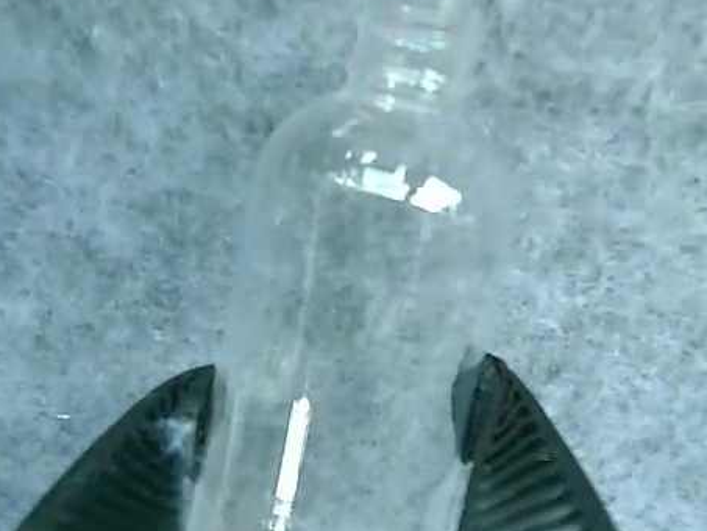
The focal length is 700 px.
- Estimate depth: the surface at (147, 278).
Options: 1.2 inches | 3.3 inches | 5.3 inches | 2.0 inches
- 5.3 inches
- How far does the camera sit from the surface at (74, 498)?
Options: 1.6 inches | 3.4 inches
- 3.4 inches
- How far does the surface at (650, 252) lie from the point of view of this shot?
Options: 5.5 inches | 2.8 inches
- 5.5 inches
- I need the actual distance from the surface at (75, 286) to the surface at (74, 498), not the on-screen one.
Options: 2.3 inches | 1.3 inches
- 2.3 inches
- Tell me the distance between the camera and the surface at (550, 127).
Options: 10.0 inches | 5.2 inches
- 5.2 inches
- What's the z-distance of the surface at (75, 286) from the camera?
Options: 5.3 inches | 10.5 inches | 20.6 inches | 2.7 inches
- 5.3 inches
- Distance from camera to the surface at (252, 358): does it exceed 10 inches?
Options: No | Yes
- No
